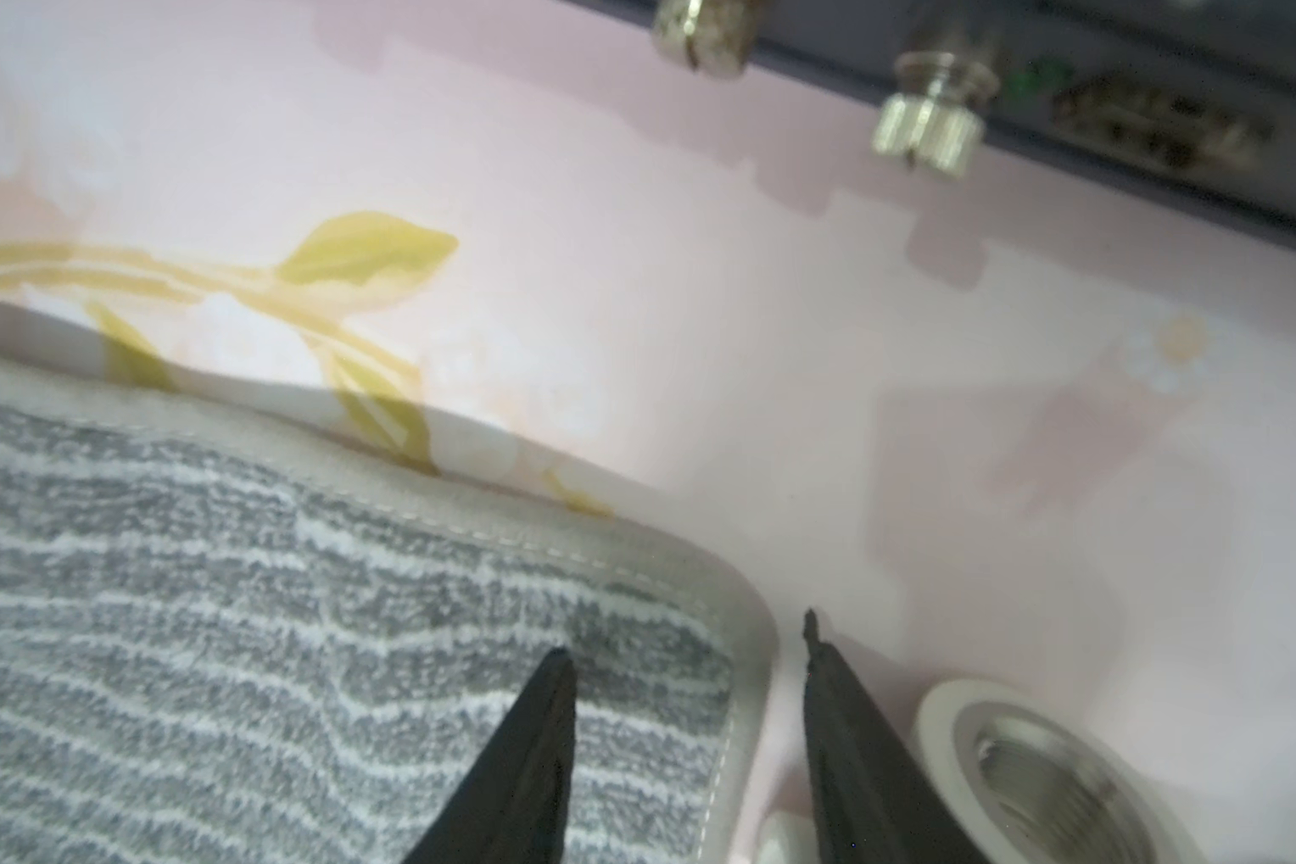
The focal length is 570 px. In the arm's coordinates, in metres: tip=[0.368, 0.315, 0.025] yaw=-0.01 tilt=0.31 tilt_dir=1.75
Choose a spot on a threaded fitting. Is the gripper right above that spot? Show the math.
Threaded fitting: pixel (1041, 774)
Spot straight below the gripper: (689, 668)
Offset right in the picture ≈ 0.055 m
Offset up in the picture ≈ -0.007 m
Picture right, in the arm's axes = (cos(yaw), sin(yaw)) = (cos(-0.01), sin(-0.01)) = (1.000, -0.010)
Picture up, in the arm's axes = (-sin(yaw), cos(yaw)) = (0.010, 1.000)
Move = offset right * picture right + offset up * picture up = 0.055 * (1.000, -0.010) + (-0.007) * (0.010, 1.000) = (0.055, -0.008) m
Goal = tip + move = (0.368, 0.315) + (0.055, -0.008) = (0.423, 0.307) m
Distance to move = sqrt(0.055^2 + (-0.008)^2) = 0.056 m
Lined up (within 0.02 m)? 0.056 >= 0.02, so no
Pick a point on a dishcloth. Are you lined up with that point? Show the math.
Dishcloth: pixel (187, 607)
Spot straight below the gripper: (689, 668)
Offset right in the picture ≈ -0.096 m
Offset up in the picture ≈ 0.004 m
Picture right, in the arm's axes = (cos(yaw), sin(yaw)) = (cos(-0.01), sin(-0.01)) = (1.000, -0.010)
Picture up, in the arm's axes = (-sin(yaw), cos(yaw)) = (0.010, 1.000)
Move = offset right * picture right + offset up * picture up = -0.096 * (1.000, -0.010) + 0.004 * (0.010, 1.000) = (-0.096, 0.005) m
Goal = tip + move = (0.368, 0.315) + (-0.096, 0.005) = (0.272, 0.320) m
Distance to move = sqrt((-0.096)^2 + 0.005^2) = 0.096 m
Lined up (within 0.02 m)? 0.096 >= 0.02, so no
